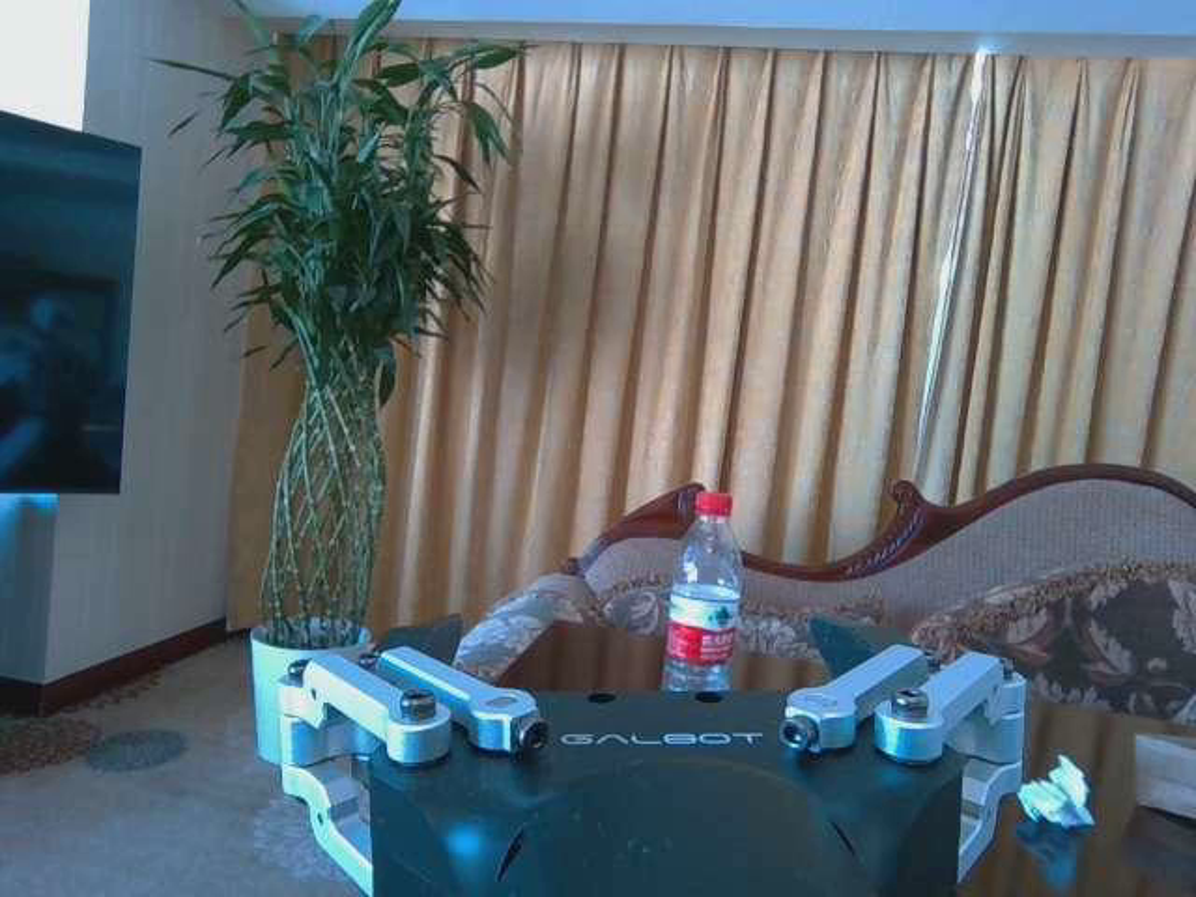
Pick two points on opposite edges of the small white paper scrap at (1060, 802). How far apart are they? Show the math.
True size ≈ 4.4 cm
Edges: (1038, 820), (1084, 784)
Apparent size = √((1084 − 1038)² + (820 − 784)²) = 58 px
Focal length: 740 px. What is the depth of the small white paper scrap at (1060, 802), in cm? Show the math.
Distance from the camera = focal length × true size / apparent size = 740 × 4.4 / 58 = 56.1 cm
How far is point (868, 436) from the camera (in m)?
2.470
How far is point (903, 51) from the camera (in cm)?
241.5
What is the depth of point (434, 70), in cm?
201.5
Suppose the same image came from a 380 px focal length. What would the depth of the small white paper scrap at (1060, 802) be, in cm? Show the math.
Distance from the camera = focal length × true size / apparent size = 380 × 4.4 / 58 = 28.8 cm
